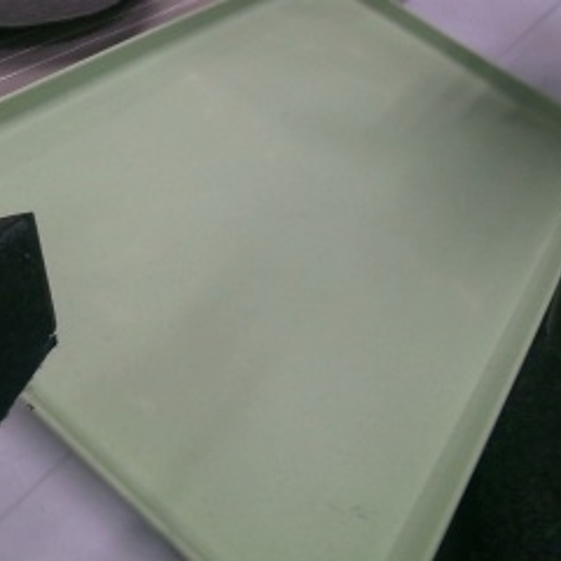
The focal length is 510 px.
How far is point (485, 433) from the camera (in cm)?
20.1
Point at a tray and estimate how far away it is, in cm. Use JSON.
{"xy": [302, 188], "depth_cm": 26.8}
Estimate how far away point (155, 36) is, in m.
0.298
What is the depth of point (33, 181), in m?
0.231
